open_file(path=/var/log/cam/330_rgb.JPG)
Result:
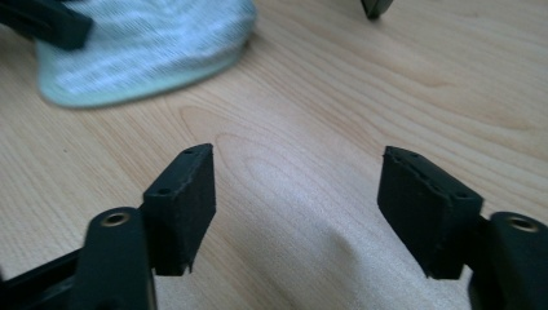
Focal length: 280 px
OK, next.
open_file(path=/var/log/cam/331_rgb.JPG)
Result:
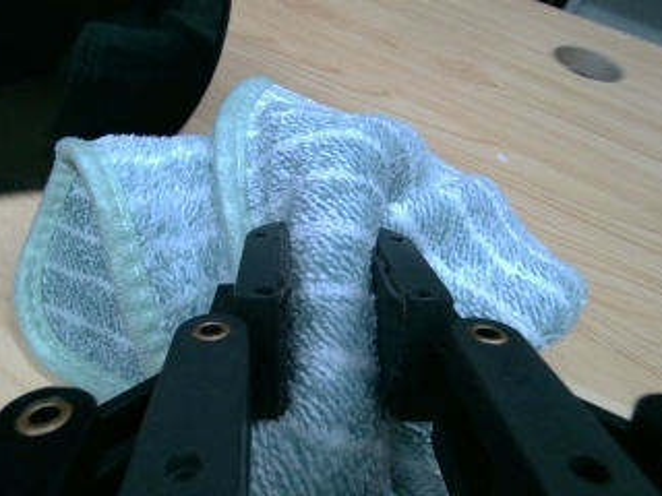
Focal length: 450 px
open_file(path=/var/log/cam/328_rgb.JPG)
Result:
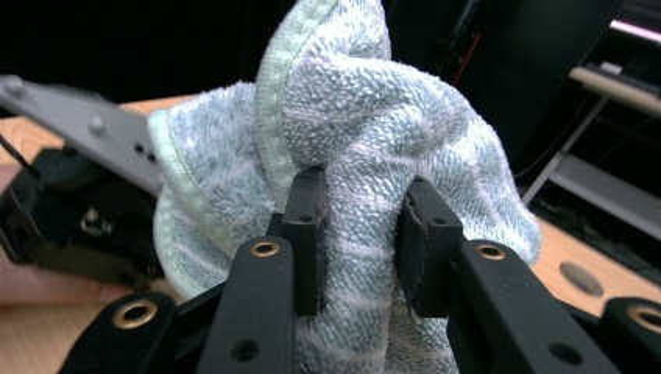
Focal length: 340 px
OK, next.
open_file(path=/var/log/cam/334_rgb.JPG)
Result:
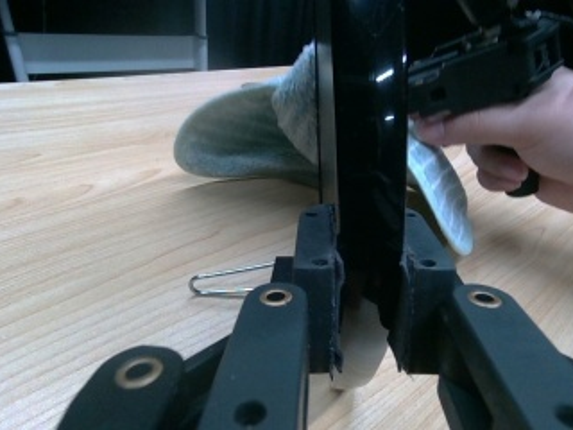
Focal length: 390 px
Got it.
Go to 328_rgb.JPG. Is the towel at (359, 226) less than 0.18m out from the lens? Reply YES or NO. YES
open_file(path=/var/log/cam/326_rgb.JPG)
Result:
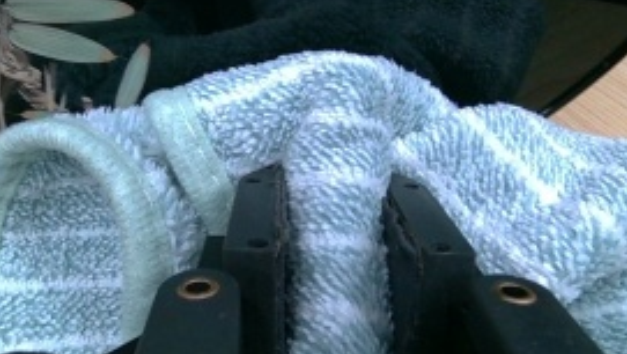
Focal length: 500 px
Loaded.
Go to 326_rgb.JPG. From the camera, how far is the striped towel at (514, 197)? 0.100m
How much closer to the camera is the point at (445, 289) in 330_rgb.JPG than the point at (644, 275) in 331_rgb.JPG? 0.097m
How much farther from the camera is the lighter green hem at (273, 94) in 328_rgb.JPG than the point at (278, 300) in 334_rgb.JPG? 0.027m
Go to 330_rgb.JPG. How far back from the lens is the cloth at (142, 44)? 0.167m
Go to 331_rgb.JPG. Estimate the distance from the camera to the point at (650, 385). 0.172m
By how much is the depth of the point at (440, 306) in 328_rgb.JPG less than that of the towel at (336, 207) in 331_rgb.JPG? 0.024m
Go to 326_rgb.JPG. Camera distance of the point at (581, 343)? 0.061m
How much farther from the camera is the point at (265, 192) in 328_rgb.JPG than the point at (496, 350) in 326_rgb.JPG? 0.061m
